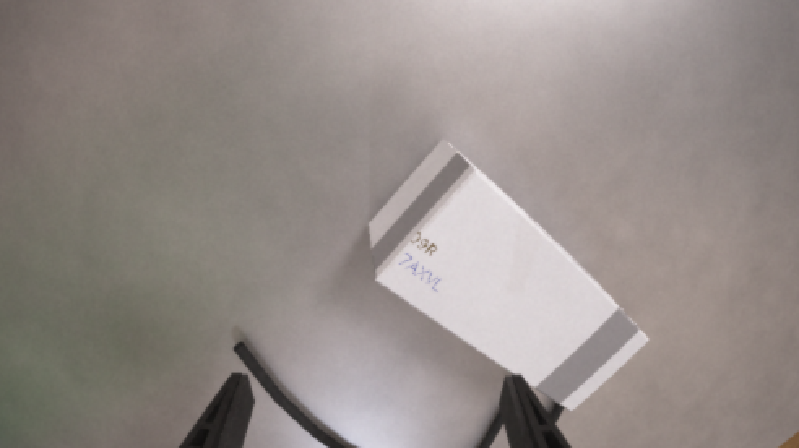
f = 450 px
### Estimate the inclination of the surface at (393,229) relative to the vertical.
roughly 0°

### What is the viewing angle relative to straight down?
roughly 22°

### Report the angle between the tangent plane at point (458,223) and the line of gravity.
roughly 90°

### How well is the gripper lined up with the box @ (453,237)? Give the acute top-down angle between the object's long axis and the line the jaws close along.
roughly 39°

